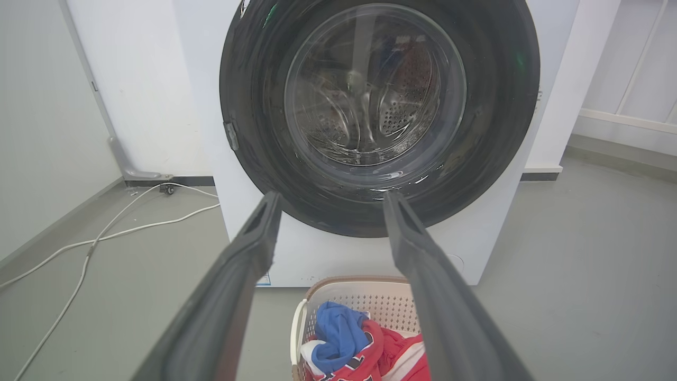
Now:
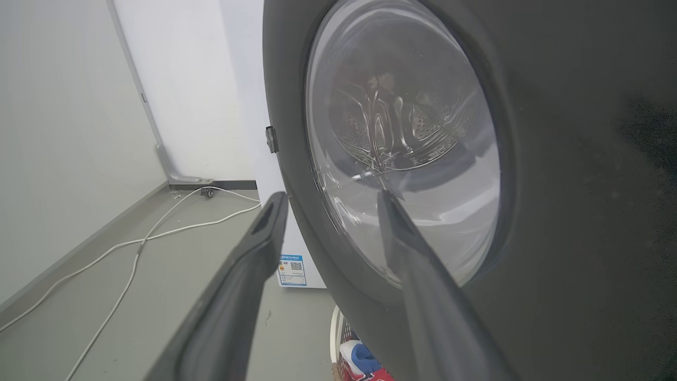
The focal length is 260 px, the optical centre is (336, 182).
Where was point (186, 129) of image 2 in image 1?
[143, 121]
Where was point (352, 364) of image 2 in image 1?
[312, 365]
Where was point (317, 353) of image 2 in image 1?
[278, 356]
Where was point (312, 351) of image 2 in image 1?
[276, 351]
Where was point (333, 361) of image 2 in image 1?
[293, 363]
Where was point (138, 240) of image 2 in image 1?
[88, 241]
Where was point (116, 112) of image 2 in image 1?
[62, 101]
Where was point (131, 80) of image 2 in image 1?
[81, 66]
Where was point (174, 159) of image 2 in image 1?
[130, 153]
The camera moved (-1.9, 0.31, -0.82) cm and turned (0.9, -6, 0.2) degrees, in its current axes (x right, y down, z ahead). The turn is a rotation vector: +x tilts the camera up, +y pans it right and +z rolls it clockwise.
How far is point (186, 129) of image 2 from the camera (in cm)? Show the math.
Same point in image 1: (143, 121)
Lens distortion: small
Without the rotation = (143, 121) rotated by (-0.9, 6, -0.2) degrees = (183, 130)
Shift in x = 183 - 186 = -3 px, too small to triangulate
Estimated depth ≈ 114.8 cm
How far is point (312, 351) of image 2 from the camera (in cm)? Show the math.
Same point in image 1: (276, 351)
Lens distortion: small
Without the rotation = (276, 351) rotated by (-0.9, 6, -0.2) degrees = (304, 354)
Shift in x = 304 - 312 = -8 px, too small to triangulate
Estimated depth ≈ 57.6 cm
